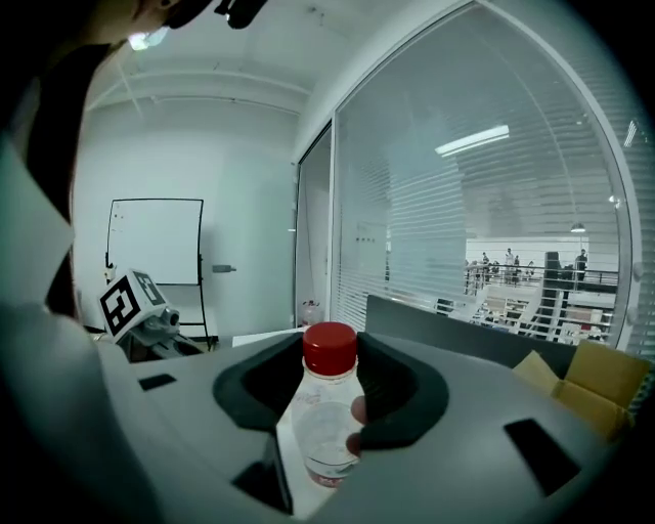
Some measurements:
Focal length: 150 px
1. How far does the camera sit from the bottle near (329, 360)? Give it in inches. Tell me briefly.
The z-distance from the camera to the bottle near (329, 360) is 3.4 in.
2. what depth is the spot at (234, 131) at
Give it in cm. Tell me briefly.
Looking through the camera, the spot at (234, 131) is about 143.1 cm away.
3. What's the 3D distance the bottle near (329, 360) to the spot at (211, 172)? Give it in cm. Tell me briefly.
The Euclidean distance from the bottle near (329, 360) to the spot at (211, 172) measures 207.2 cm.
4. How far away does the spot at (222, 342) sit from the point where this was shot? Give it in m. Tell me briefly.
Seen from the camera, the spot at (222, 342) lies at a depth of 1.385 m.
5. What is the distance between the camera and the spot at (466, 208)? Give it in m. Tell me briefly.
The distance from the camera to the spot at (466, 208) is 0.383 m.
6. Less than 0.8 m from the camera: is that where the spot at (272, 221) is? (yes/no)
no
